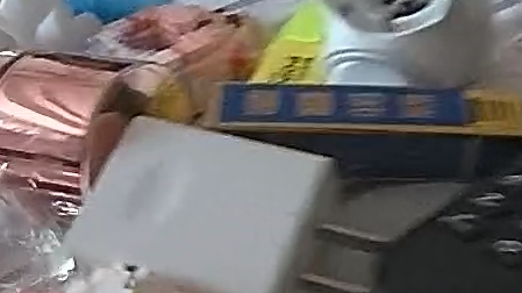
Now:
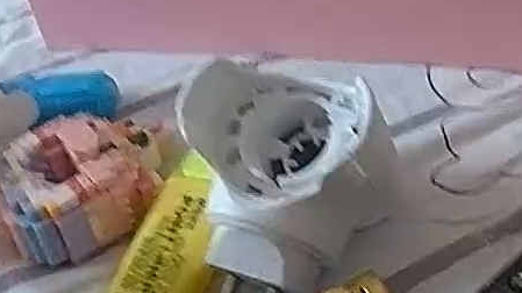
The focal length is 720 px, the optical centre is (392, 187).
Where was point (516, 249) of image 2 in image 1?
out of view
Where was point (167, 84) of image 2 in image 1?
[232, 0]
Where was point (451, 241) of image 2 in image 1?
out of view
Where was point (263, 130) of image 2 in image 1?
out of view
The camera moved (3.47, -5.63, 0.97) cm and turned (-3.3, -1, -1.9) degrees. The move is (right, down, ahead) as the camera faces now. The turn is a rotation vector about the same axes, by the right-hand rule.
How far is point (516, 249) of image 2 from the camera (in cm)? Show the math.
Same point in image 1: out of view, so can't triangulate
Depth ~ 19.6 cm
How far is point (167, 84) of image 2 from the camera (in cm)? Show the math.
Same point in image 1: (232, 0)
Lens distortion: too large to triangulate
Depth ~ 27.2 cm
